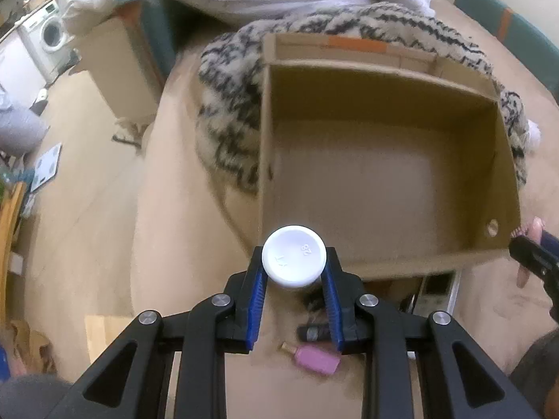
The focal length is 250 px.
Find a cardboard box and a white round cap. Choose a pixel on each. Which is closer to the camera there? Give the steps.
Cardboard box: pixel (386, 151), depth: about 30.5 cm
White round cap: pixel (293, 253), depth: about 10.1 cm
Compare the depths: 10.1 < 30.5
Closer to the camera: white round cap
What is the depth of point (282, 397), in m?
0.19
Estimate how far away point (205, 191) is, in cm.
29.9
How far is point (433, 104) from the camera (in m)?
0.25
